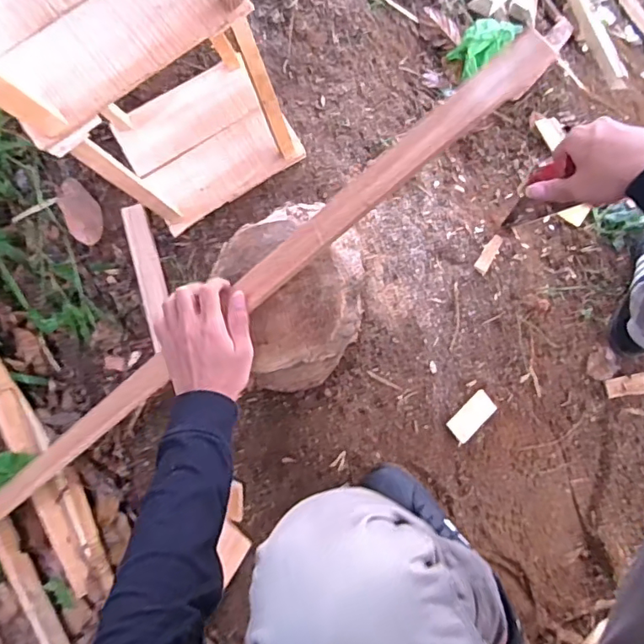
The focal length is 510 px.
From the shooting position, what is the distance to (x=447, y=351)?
0.75 m

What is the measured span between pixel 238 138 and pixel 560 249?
1.896ft

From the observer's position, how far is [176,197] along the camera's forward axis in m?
0.82

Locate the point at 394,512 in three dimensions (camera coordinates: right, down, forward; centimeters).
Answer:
(5.0, 12.2, 33.9)

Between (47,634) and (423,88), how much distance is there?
1.16m

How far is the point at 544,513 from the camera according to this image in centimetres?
73.6

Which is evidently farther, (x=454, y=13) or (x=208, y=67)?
(x=454, y=13)

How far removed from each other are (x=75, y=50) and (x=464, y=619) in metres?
0.59

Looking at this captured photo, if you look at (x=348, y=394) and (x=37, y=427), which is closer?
(x=348, y=394)

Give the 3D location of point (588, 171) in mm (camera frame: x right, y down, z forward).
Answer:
(220, -124, 382)

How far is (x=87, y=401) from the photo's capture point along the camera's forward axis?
950 mm

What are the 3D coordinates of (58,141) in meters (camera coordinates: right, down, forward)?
(-0.245, -0.174, 0.505)

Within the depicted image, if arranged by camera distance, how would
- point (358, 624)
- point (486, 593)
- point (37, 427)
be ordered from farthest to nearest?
point (37, 427) > point (486, 593) > point (358, 624)

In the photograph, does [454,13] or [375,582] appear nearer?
[375,582]

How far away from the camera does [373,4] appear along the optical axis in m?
0.94

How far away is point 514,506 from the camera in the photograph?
0.73 m

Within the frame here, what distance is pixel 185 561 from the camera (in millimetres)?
461

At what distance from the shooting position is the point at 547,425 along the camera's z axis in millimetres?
765

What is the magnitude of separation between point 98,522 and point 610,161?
0.93m

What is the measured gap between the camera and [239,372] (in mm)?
576

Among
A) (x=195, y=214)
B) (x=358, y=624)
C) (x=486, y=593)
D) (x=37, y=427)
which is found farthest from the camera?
(x=37, y=427)

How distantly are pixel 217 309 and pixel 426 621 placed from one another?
37.5cm

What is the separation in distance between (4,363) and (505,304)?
2.885ft
